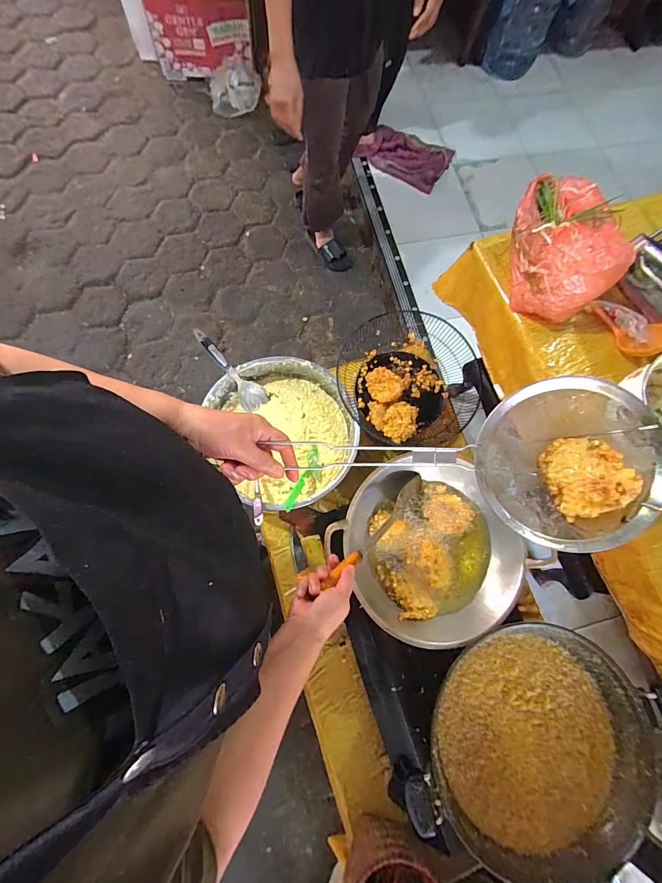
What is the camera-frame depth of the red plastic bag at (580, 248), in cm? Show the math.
Opposite edges: (562, 177), (562, 323)
Real size across the view ≈ 27.3 cm
Size in the image = 323 − 177 = 146 px
Focal length ≈ 360 px
Depth = focal length × real size / size in the image = 360 × 27.3 / 146 = 67.3 cm
